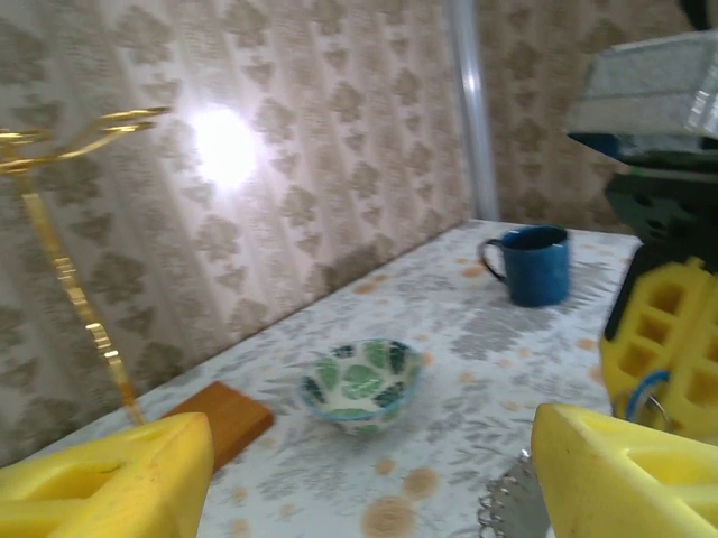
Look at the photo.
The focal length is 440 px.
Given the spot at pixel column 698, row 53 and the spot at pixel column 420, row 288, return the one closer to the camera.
the spot at pixel column 698, row 53
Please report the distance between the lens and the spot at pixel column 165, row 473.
about 2.9 inches
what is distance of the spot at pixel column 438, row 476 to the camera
about 14.4 inches
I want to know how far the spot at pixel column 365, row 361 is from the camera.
about 19.0 inches
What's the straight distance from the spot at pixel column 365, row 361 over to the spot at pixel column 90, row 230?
about 14.8 inches
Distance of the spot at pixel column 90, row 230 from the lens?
about 21.1 inches
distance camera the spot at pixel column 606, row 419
about 3.2 inches
